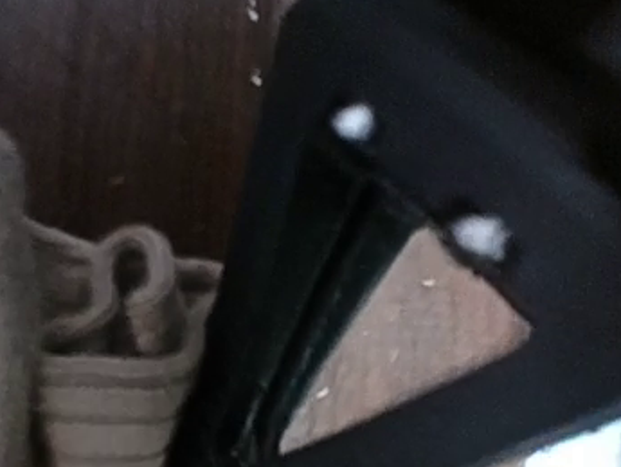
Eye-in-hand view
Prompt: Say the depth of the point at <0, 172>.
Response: approximately 76 millimeters

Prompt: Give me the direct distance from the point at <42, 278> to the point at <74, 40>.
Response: approximately 41 millimeters

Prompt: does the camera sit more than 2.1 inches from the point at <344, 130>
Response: yes

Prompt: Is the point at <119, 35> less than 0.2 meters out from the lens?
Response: yes

